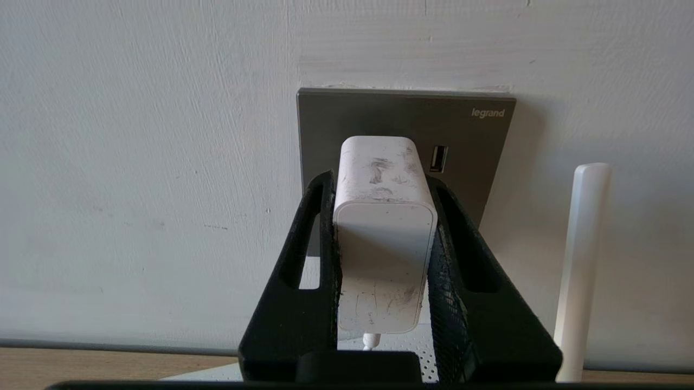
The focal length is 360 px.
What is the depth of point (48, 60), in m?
0.151
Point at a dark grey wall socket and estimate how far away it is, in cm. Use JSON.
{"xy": [466, 135], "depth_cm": 14.9}
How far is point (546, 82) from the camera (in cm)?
14.3
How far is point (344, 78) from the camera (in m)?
0.146
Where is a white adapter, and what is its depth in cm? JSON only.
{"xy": [385, 233], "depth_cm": 10.4}
